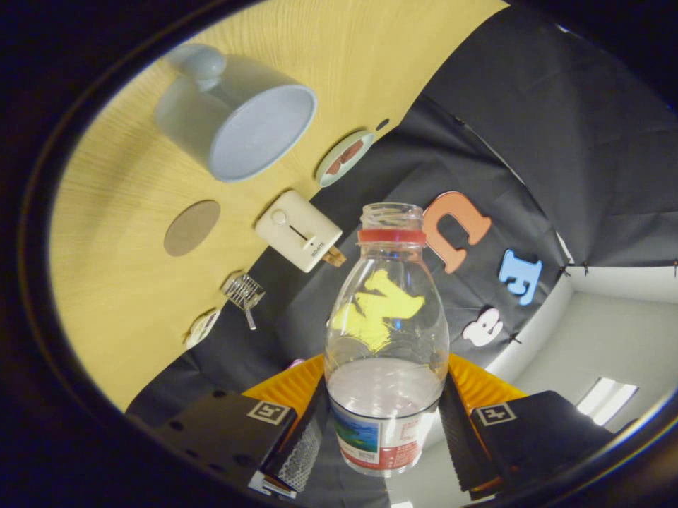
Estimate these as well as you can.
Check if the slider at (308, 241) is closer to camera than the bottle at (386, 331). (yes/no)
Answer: No
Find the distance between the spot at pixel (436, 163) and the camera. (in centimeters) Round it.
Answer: I'd estimate 78 cm.
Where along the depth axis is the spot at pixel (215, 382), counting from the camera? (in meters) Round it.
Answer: About 0.88 m from the camera.
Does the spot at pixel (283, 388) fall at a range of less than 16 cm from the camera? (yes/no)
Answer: Yes
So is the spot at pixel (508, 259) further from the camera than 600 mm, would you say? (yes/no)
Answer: Yes
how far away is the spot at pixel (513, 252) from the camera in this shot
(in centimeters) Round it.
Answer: 90 cm or so.
